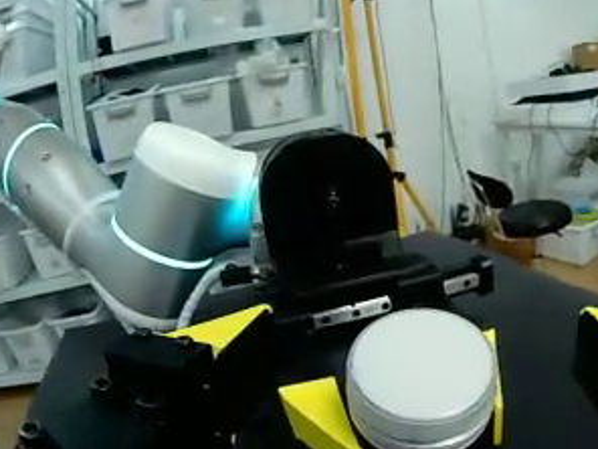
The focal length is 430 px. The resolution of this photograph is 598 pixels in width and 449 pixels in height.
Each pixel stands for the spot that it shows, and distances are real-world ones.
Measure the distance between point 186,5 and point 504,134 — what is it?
205.3 centimetres

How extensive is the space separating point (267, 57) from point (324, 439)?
1.586m

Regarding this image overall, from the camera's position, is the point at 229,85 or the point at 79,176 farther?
the point at 229,85

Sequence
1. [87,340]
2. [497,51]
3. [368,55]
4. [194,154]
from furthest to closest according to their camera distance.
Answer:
[497,51]
[368,55]
[87,340]
[194,154]

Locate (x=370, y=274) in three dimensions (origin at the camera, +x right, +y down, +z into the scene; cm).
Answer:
(3.3, 2.3, 19.7)

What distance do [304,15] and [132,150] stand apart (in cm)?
91.2

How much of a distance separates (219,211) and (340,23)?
59.48 inches

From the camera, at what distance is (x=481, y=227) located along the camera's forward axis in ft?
8.073

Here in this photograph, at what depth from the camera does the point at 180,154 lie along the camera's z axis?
12.55 inches

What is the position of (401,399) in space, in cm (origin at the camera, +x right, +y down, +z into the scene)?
(2.2, 4.2, 9.4)

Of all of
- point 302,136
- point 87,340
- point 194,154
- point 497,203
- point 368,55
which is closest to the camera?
point 302,136

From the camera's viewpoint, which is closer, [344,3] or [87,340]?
[87,340]

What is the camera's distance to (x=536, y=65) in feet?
8.089

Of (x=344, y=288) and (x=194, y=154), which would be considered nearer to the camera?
(x=344, y=288)

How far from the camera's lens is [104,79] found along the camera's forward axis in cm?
180.5

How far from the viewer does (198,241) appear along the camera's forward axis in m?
0.337

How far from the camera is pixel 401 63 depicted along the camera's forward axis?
2.273m

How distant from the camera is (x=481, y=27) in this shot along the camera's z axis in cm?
231.5

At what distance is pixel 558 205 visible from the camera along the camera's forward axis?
1.498 m

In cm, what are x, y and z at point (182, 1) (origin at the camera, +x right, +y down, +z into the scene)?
(-54.9, -89.0, 158.2)

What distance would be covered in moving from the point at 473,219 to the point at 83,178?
2.549 meters

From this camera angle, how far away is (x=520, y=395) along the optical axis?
306 millimetres

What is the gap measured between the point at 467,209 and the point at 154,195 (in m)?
2.526
